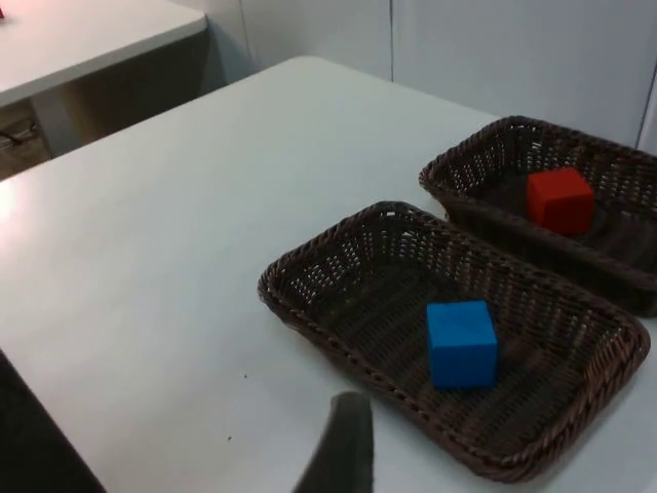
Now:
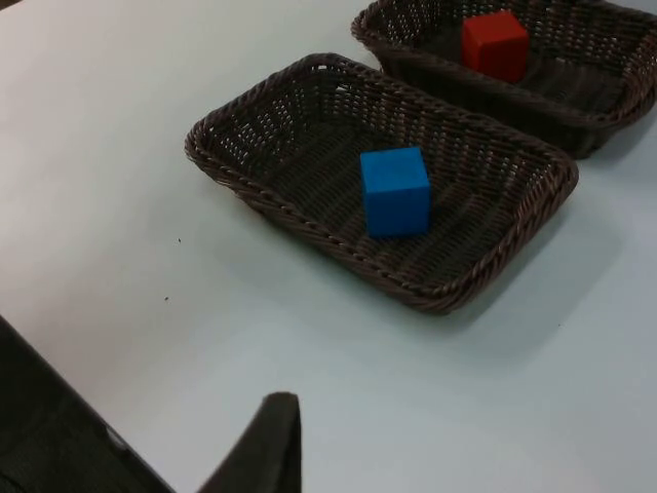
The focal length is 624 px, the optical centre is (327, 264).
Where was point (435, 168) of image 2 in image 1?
[500, 319]
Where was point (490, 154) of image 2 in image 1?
[557, 311]
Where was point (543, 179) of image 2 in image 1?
[613, 343]
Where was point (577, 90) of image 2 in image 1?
[644, 246]
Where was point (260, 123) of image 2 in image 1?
[329, 265]
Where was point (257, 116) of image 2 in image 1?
[326, 258]
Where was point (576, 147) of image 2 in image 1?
[646, 307]
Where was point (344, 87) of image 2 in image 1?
[411, 233]
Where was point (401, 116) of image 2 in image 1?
[467, 265]
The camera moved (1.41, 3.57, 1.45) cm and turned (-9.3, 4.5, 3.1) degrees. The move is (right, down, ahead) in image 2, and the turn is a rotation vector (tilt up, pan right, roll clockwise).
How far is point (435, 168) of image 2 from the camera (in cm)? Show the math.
Match in image 1: (500, 319)
Lens distortion: small
Corrected for the turn = (500, 319) rotated by (9.3, -4.5, -3.1) degrees = (448, 209)
Disparity in y = 209 - 168 = 41 px
Pixels from centre = 209 - 264 = -55 px
Depth = (focal length * move down - pixels from centre * move ahead) / disparity = (624 * 3.57 - (-55) * 1.45) / 41 = (2227.68 - (-79.75)) / 41 = 2307.43 / 41 = 56.3 cm
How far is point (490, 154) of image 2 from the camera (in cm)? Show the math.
Match in image 1: (557, 311)
Lens distortion: small
Corrected for the turn = (557, 311) rotated by (9.3, -4.5, -3.1) degrees = (503, 199)
Disparity in y = 199 - 154 = 45 px
Pixels from centre = 199 - 264 = -65 px
Depth = (focal length * move down - pixels from centre * move ahead) / disparity = (624 * 3.57 - (-65) * 1.45) / 45 = (2227.68 - (-94.25)) / 45 = 2321.93 / 45 = 51.6 cm
